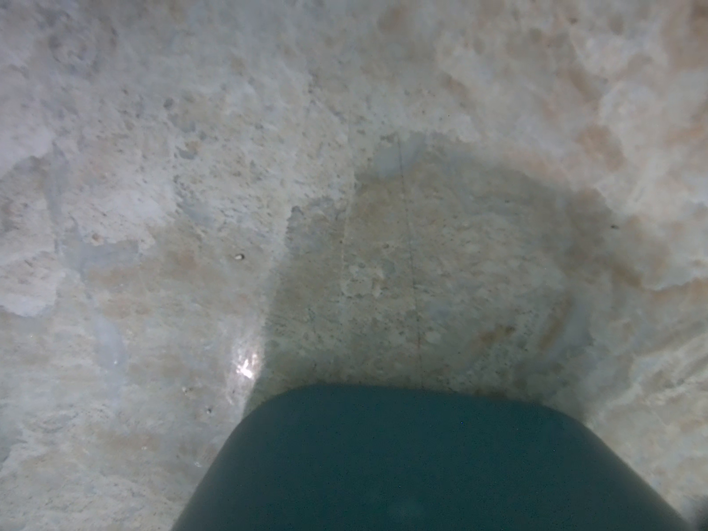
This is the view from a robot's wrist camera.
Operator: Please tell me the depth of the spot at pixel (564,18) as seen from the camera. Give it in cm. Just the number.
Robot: 7.8
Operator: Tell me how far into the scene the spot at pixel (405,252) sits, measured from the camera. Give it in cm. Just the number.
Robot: 9.6
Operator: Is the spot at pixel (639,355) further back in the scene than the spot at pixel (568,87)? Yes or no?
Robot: yes
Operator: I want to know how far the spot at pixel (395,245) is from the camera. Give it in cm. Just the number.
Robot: 9.5
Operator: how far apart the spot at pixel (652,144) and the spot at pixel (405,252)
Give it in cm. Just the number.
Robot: 7.9
